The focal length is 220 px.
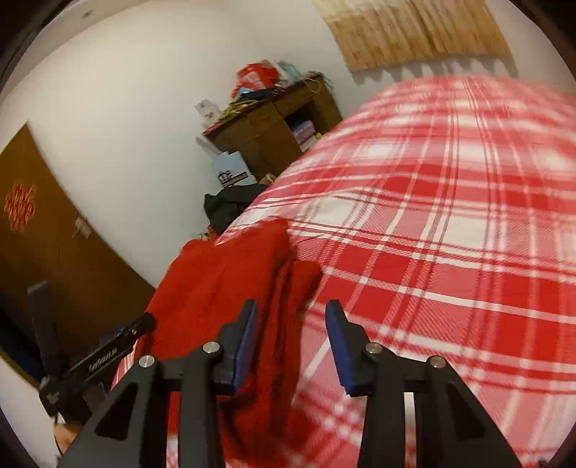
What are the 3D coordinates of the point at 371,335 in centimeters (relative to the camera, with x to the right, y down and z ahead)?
(5.5, 5.9, 13.5)

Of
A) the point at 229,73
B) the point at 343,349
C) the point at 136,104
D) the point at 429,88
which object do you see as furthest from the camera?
the point at 229,73

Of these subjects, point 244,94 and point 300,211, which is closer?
point 300,211

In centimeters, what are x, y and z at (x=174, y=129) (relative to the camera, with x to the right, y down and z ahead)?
(-90.8, -92.8, 137.9)

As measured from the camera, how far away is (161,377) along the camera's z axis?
0.059 metres

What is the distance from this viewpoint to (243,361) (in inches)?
2.86

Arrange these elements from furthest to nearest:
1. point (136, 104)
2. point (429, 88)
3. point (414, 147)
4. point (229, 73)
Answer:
point (229, 73)
point (136, 104)
point (429, 88)
point (414, 147)

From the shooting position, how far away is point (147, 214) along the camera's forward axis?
139.4 centimetres

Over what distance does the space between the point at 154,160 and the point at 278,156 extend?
0.944 m

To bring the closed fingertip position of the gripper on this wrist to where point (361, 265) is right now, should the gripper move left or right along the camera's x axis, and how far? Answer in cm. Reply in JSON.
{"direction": "right", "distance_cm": 5.9}

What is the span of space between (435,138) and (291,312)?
0.327m

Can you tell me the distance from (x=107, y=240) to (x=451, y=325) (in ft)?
5.938

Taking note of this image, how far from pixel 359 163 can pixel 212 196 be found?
1577 mm

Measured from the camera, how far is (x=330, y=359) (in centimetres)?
13.7

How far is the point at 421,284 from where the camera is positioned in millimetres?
142

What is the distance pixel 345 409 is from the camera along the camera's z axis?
10.7 centimetres

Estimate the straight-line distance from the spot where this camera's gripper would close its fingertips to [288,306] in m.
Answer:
0.041

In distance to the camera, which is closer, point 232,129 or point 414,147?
point 414,147

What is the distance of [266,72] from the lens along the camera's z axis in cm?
151.6

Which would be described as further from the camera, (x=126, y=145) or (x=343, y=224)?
(x=126, y=145)

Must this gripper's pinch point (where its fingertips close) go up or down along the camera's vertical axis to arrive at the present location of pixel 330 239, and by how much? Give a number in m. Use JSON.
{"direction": "up", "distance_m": 0.045}

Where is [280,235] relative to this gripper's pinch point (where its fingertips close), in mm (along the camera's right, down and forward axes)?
(-11, -50, 95)

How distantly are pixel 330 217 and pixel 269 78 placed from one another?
78.91 inches

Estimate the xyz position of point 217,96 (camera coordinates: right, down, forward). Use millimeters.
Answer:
(-632, -1325, 1527)

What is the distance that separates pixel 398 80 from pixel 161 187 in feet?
6.877

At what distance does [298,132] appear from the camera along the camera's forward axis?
156.4 cm

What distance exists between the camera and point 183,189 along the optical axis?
1.541m
